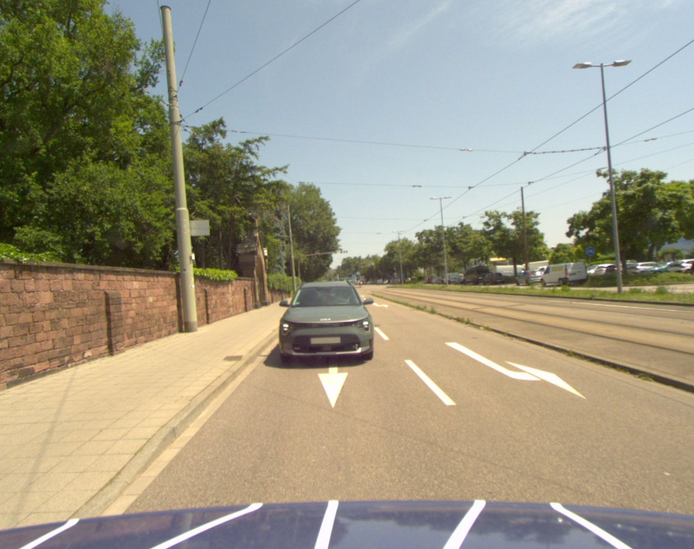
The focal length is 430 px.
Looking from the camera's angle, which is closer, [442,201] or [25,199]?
[25,199]

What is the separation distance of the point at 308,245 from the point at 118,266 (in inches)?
1092

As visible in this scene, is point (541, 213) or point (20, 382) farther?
point (541, 213)

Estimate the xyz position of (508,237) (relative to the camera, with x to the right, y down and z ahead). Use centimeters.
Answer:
(1954, -452, 5366)

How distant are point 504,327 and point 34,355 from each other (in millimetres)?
11906

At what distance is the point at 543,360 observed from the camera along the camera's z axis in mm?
8432

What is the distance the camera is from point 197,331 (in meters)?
13.7

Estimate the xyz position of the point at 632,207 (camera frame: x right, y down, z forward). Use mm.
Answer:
(20301, -4724, 31700)

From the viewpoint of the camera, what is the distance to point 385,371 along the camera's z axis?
793 centimetres

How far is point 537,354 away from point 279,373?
213 inches

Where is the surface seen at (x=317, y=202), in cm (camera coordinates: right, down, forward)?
(-484, -1122, 6831)

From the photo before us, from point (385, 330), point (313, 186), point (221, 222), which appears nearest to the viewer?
point (385, 330)

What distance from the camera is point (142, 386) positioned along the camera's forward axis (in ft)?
22.5

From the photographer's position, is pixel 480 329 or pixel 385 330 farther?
pixel 385 330

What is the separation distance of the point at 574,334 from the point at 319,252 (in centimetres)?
5892

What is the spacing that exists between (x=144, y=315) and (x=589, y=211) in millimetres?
37212

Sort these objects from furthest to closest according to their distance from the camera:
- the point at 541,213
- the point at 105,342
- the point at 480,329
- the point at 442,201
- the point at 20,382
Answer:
the point at 541,213
the point at 442,201
the point at 480,329
the point at 105,342
the point at 20,382

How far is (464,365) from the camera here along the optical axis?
27.1 feet

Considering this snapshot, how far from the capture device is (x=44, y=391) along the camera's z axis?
677 centimetres

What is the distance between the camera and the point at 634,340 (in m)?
9.64

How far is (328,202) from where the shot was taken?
67.1 m

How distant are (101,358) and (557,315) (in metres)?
14.0

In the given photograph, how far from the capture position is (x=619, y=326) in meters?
11.9
